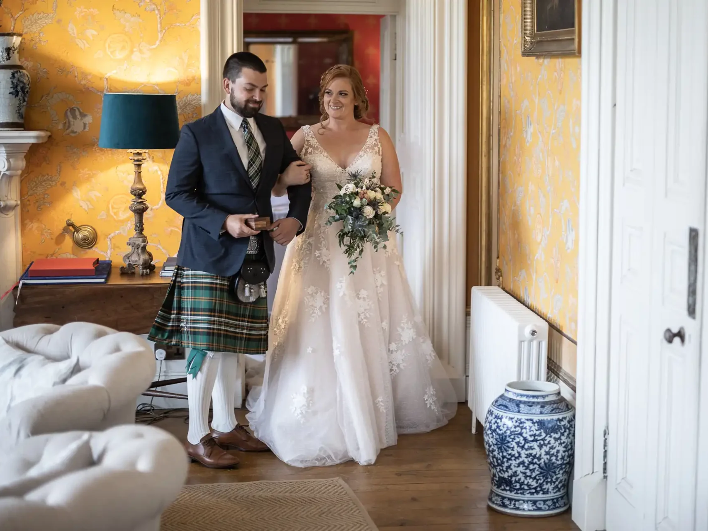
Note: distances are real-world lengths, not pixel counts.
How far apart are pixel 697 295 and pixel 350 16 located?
532cm

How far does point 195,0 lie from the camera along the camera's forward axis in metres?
4.69

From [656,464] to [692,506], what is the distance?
0.25 meters

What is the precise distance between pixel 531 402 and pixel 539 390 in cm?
16

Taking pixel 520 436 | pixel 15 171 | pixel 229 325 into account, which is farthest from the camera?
pixel 15 171

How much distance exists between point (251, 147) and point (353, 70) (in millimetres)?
679

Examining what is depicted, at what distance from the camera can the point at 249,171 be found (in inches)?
150

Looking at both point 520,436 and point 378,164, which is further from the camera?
point 378,164

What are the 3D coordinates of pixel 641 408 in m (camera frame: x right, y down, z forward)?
(0.88, 0.44, 2.77)

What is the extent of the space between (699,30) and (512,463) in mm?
1649

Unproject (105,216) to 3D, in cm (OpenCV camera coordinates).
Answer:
(-130, -26, 477)

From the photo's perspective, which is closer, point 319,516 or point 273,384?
point 319,516

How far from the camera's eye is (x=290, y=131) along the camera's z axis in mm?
7450

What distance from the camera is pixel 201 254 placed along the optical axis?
12.3 feet

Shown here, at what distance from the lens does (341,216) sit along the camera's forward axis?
398 cm

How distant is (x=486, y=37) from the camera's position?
15.0 feet

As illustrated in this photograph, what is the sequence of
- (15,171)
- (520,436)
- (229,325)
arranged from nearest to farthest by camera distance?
(520,436), (229,325), (15,171)

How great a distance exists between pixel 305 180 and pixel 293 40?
144 inches

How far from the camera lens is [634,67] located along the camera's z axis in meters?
2.75

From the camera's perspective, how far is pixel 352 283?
409 cm

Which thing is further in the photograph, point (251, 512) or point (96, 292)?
point (96, 292)

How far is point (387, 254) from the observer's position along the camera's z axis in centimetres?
427

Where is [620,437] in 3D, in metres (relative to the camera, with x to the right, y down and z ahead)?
(0.87, 0.56, 2.94)
